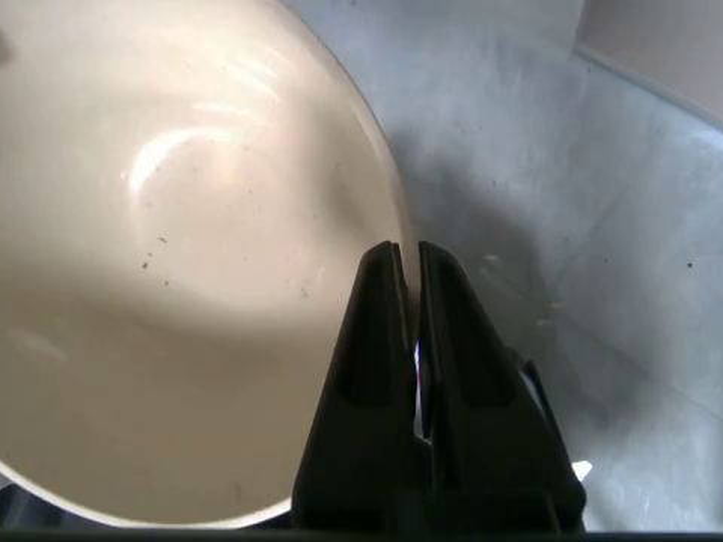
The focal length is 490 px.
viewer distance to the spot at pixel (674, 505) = 58.4 centimeters.
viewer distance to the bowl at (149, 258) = 18.9 centimeters.
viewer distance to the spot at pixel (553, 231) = 60.4 centimeters.
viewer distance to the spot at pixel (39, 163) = 17.5 centimeters.
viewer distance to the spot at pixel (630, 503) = 59.9 centimeters.
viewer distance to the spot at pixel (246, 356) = 17.9 centimeters.
